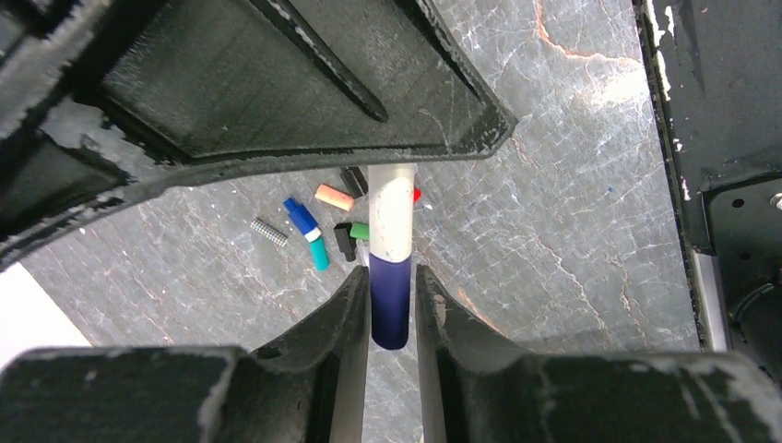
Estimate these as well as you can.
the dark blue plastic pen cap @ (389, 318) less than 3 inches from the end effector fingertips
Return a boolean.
true
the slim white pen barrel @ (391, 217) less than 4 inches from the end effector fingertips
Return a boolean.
true
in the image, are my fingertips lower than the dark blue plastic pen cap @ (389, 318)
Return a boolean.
false
